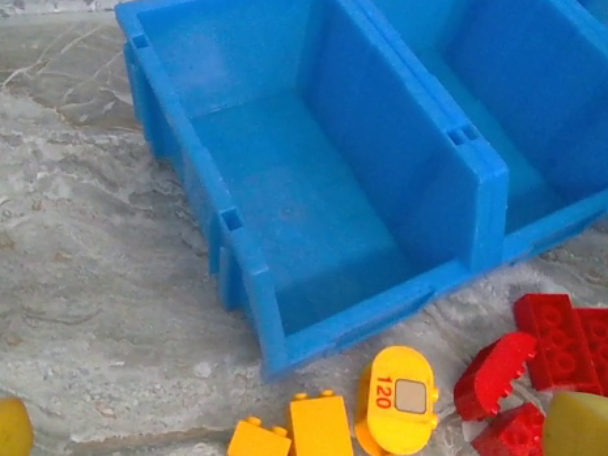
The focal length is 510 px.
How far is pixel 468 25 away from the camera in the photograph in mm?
458

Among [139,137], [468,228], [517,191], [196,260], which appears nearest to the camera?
[468,228]

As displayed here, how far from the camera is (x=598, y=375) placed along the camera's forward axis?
34.3 centimetres

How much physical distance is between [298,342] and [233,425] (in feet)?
0.24

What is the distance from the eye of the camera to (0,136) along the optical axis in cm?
38.6

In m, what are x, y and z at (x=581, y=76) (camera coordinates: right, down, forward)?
(0.201, -0.110, 0.382)

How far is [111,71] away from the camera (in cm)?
43.6

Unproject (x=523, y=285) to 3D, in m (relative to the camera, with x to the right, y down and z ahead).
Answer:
(0.164, 0.043, 0.393)

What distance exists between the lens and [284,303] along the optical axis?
0.35 meters

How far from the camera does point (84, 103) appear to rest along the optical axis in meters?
0.41

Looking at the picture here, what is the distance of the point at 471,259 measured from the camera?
0.32 metres

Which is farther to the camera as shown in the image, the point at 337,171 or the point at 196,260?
the point at 337,171

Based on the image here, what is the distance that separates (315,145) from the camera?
0.42 metres

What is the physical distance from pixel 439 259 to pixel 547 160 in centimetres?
16.1

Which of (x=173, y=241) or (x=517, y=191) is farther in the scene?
(x=517, y=191)

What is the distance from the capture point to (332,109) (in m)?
0.41

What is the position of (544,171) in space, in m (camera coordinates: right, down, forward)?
(0.202, -0.047, 0.440)

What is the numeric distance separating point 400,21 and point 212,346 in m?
0.31

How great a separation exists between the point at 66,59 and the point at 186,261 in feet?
0.74

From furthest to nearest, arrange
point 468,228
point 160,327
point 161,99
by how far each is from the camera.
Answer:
point 160,327 > point 468,228 > point 161,99

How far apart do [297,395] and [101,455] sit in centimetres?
12.0

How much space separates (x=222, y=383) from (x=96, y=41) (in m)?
0.33

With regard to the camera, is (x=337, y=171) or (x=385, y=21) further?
(x=337, y=171)
